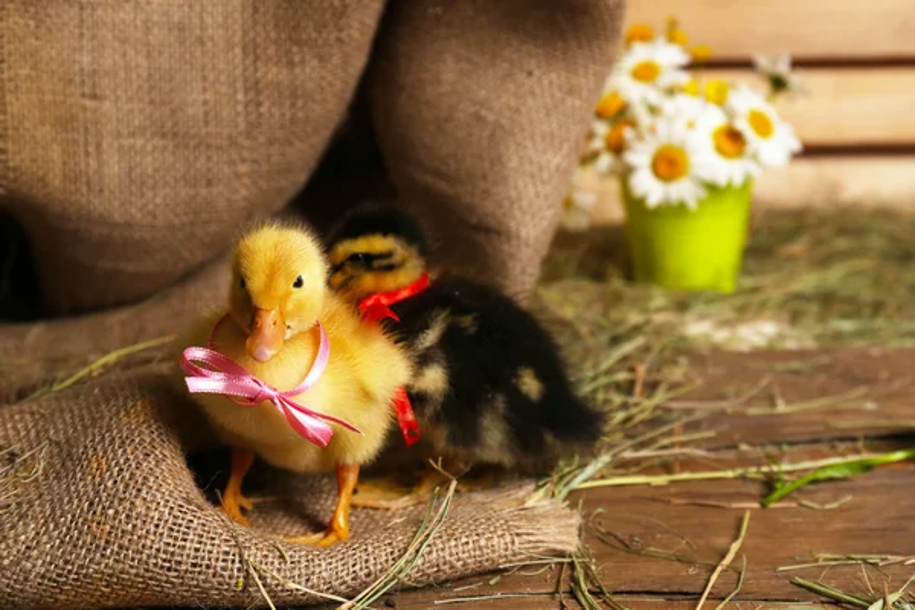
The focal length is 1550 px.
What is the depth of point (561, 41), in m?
0.80
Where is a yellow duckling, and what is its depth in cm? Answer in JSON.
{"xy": [287, 359], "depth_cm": 62.0}
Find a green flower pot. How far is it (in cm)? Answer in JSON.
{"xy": [690, 240], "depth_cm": 98.1}
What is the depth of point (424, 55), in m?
0.81
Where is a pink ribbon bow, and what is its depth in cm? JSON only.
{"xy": [260, 389], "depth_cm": 61.2}
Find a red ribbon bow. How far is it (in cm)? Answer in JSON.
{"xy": [380, 313], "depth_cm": 66.7}
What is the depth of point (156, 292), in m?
0.85
